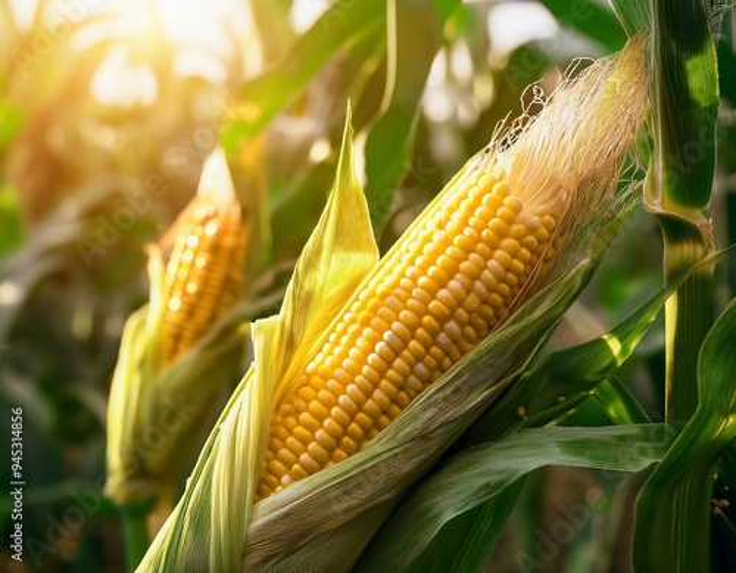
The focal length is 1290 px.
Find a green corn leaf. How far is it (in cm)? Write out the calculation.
Position in the image: (502, 475)
Edge pixels: (358, 569), (661, 424)
Size in pixels = √((661 - 358)² + (569 - 424)²) = 336 px
Physical size ≈ 13.0 cm
Depth = focal length × physical size / size in pixels = 1290 × 13.0 / 336 = 49.9 cm
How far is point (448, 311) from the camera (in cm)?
50.6
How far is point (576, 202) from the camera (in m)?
0.517
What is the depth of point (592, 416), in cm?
59.2
